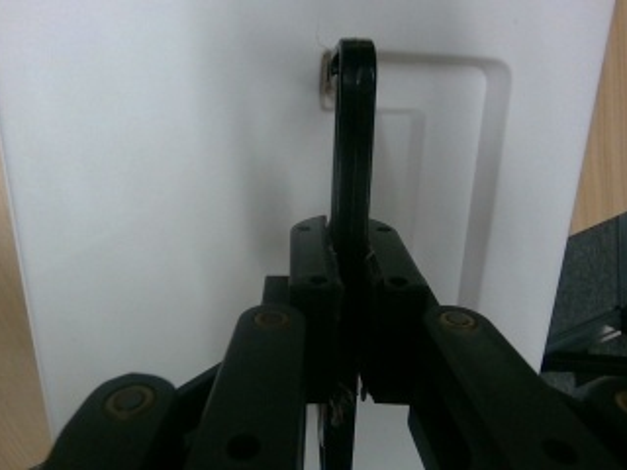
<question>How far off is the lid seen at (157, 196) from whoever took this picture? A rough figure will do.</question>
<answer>0.19 meters</answer>
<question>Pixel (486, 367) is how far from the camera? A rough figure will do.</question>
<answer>0.06 meters</answer>
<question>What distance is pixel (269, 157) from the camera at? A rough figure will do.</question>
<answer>0.19 meters</answer>
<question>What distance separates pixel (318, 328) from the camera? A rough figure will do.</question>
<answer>0.08 meters</answer>
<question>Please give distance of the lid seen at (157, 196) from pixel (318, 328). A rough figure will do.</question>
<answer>0.13 meters</answer>
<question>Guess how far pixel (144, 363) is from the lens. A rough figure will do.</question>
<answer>0.21 meters</answer>
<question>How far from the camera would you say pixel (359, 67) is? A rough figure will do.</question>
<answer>0.08 meters</answer>
